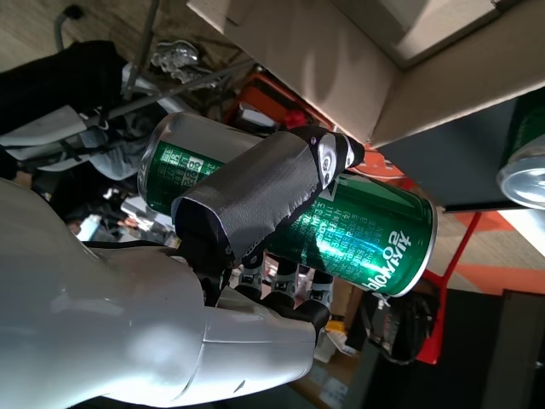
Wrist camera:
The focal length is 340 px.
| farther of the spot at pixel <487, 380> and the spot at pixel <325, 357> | spot at pixel <325, 357> |
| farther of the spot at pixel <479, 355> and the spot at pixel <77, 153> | spot at pixel <479, 355> |
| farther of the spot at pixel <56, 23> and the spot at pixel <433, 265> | spot at pixel <433, 265> |
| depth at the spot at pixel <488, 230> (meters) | 1.78 |
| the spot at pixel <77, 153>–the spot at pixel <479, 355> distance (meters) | 2.87 |
